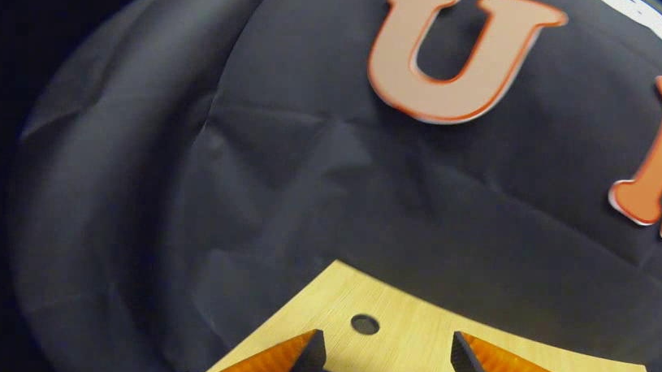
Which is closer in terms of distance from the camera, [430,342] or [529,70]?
[529,70]

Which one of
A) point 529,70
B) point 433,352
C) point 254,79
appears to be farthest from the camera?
point 254,79

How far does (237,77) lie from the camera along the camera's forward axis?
53.5 centimetres

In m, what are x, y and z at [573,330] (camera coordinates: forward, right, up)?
(0.310, 0.553, -0.366)

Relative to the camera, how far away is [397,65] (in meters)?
0.399

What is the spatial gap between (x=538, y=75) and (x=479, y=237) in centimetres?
34.4

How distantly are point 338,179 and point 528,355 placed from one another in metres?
0.648

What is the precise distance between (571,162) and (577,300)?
13.47 inches

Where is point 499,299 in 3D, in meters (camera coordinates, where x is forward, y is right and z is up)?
(0.413, 0.349, -0.265)

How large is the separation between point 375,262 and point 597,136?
1.788 feet

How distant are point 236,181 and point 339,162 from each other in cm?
26.4

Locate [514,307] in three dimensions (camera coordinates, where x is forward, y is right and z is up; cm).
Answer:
(39.5, 38.7, -28.8)

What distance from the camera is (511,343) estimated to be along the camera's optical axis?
381 millimetres

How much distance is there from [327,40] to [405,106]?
0.231 metres

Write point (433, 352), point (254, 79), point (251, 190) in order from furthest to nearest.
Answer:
point (251, 190), point (254, 79), point (433, 352)

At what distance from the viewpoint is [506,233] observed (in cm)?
37.2

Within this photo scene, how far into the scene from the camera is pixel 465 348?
10.2 centimetres

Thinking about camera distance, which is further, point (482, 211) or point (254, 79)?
point (254, 79)

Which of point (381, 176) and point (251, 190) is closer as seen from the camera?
point (381, 176)

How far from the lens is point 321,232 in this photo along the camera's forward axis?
622 mm

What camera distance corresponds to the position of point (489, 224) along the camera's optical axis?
38.9cm

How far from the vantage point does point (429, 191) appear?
0.443 meters

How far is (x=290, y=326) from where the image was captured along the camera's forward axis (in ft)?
1.306
